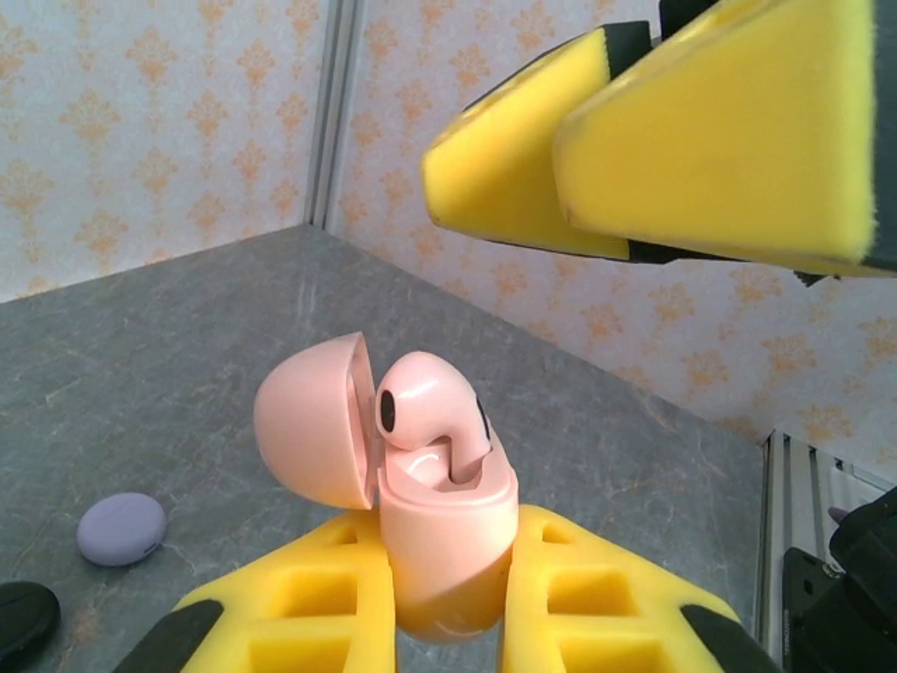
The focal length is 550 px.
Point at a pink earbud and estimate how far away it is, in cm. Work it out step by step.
Pixel: (428, 403)
Endpoints: (383, 381), (491, 446)
Size in pixels = sqrt((491 - 383)**2 + (446 - 381)**2) = 126 px
Actual size ~ 2.0 cm
Depth = focal length * actual size / size in pixels = 550 * 2.0 / 126 = 8.7 cm
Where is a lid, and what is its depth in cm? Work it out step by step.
Pixel: (316, 433)
Endpoints: (311, 346), (319, 502)
Size in pixels = sqrt((319 - 311)**2 + (502 - 346)**2) = 156 px
Actual size ~ 2.2 cm
Depth = focal length * actual size / size in pixels = 550 * 2.2 / 156 = 7.8 cm
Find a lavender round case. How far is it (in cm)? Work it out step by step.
Pixel: (119, 532)
Endpoints: (121, 494), (121, 565)
Size in pixels = 565 - 494 = 71 px
Actual size ~ 4.7 cm
Depth = focal length * actual size / size in pixels = 550 * 4.7 / 71 = 36.4 cm
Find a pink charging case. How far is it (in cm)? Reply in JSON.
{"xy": [446, 532], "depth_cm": 7.0}
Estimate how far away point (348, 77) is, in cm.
78.7
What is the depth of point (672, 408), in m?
0.657
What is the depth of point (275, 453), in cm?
7.5
